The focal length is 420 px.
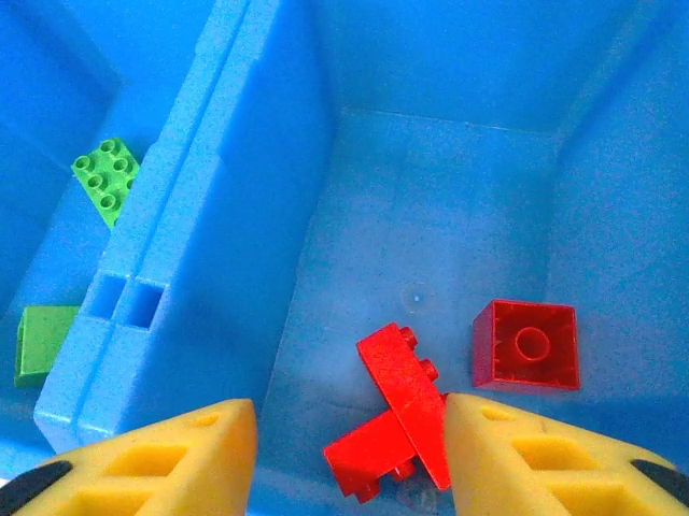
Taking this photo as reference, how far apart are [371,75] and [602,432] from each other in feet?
0.63

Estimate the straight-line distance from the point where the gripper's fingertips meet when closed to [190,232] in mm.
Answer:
64

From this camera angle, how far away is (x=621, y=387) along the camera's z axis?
12.8 centimetres

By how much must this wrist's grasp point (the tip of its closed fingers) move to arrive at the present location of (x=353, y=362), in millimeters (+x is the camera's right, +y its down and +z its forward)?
(3, 15, 110)

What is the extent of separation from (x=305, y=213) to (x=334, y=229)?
0.067ft

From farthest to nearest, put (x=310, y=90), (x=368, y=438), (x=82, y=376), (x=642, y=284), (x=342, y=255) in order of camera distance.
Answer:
1. (x=342, y=255)
2. (x=310, y=90)
3. (x=368, y=438)
4. (x=642, y=284)
5. (x=82, y=376)

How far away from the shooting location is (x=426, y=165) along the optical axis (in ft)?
0.78

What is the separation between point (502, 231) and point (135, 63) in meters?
0.24

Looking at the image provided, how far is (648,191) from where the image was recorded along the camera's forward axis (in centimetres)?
13.4

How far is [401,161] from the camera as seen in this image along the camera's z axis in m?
0.24

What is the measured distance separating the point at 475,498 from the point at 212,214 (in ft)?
0.32

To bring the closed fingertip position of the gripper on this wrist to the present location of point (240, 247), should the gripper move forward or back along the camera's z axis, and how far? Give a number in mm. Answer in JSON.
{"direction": "forward", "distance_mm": 54}

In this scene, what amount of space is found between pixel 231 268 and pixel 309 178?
0.279ft

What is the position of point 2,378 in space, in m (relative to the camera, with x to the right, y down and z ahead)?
(-0.173, 0.061, 0.209)

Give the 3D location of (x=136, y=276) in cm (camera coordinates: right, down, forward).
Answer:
(-5.5, 0.5, 10.9)

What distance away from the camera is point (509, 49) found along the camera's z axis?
0.19 metres

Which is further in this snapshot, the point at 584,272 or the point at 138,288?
the point at 584,272

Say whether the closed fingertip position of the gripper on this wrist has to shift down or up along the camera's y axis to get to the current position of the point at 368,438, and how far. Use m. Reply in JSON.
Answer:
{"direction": "down", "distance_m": 0.034}

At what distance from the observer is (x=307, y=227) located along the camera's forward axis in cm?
22.9

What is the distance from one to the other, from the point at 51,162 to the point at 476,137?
0.805ft

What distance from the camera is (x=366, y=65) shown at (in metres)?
0.22

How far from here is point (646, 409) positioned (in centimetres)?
11.4

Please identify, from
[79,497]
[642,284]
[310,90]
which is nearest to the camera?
[79,497]

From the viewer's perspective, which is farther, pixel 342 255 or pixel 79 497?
pixel 342 255

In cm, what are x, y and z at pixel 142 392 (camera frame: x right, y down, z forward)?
(-5.1, 3.3, 10.4)

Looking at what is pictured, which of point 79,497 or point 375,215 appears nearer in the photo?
point 79,497

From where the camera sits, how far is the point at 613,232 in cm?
15.1
